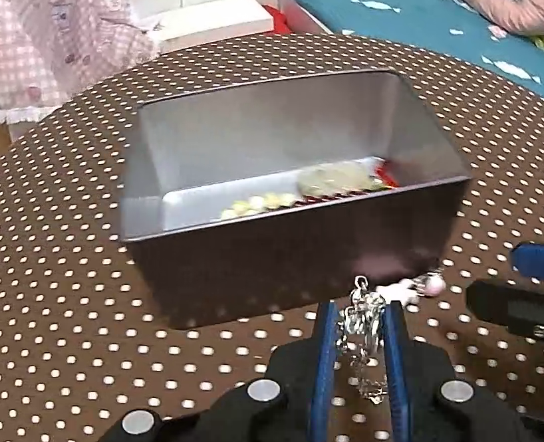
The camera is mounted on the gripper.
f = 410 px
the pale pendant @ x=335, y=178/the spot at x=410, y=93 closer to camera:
The spot at x=410, y=93.
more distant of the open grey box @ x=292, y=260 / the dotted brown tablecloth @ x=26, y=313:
The dotted brown tablecloth.
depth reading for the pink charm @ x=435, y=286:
18cm.
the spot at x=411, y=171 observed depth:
21cm.
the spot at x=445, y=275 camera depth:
20cm.
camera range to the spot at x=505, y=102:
30cm.
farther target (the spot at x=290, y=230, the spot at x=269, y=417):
The spot at x=290, y=230.
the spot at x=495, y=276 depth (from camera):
19cm.
